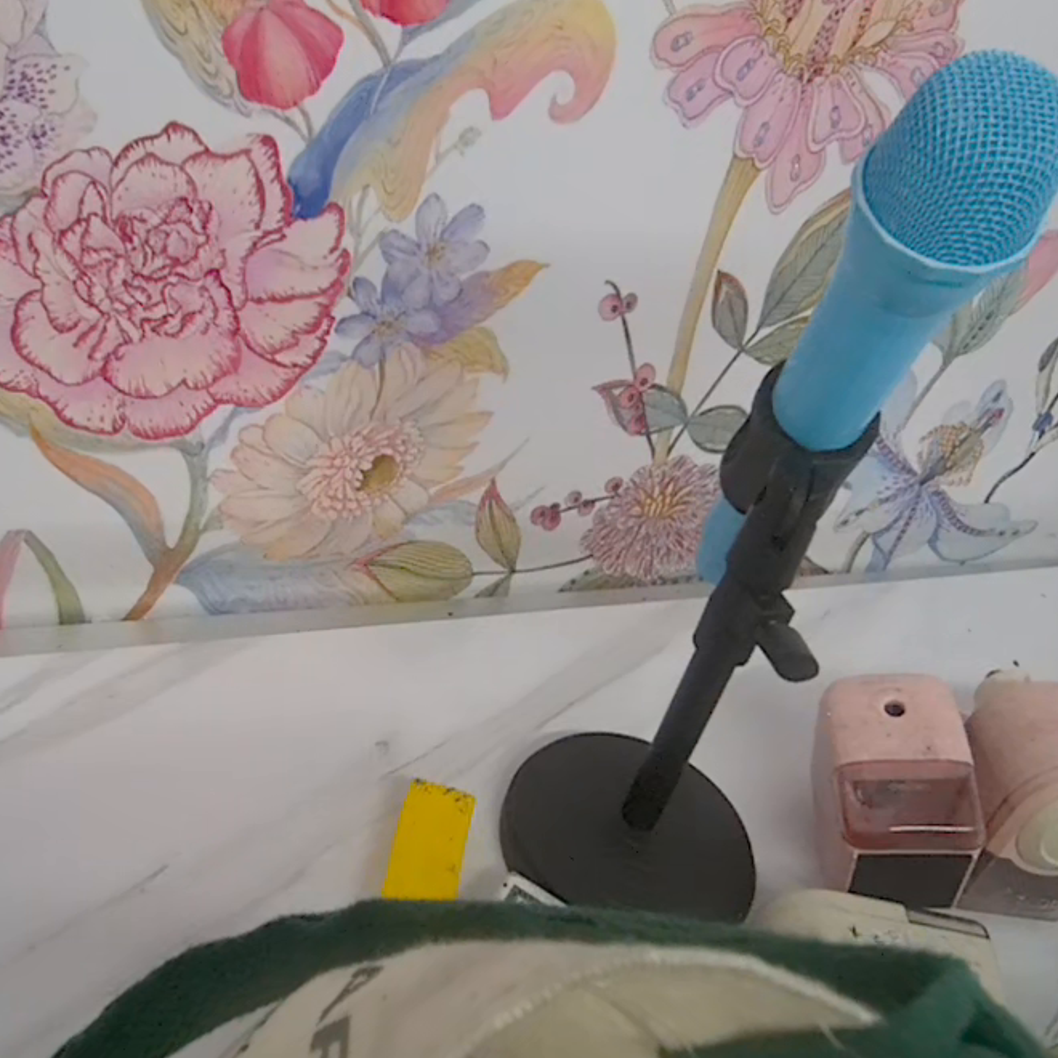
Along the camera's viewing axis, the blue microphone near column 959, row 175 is 26.2cm out.
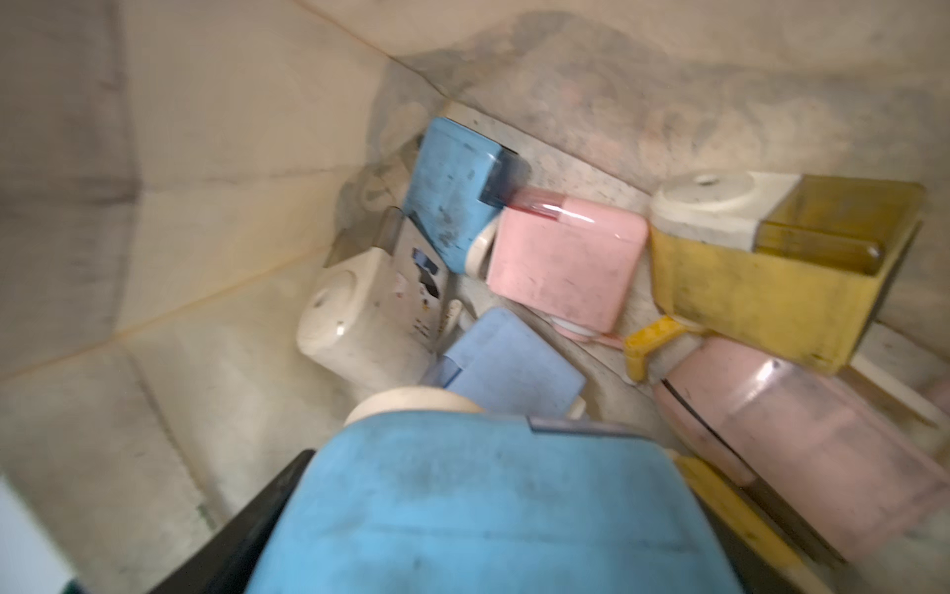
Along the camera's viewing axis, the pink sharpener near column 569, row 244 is 17.8cm out.
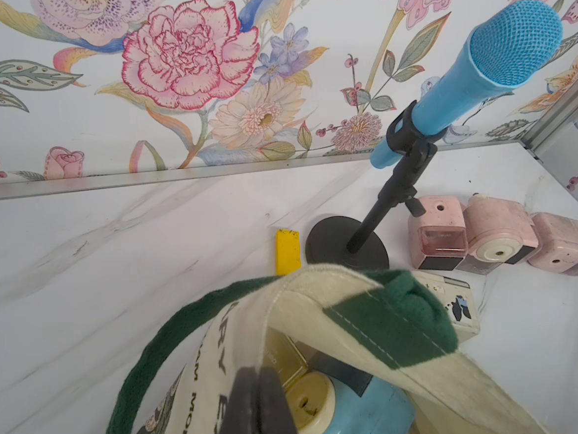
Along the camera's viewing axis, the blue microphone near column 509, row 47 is 21.2cm out.
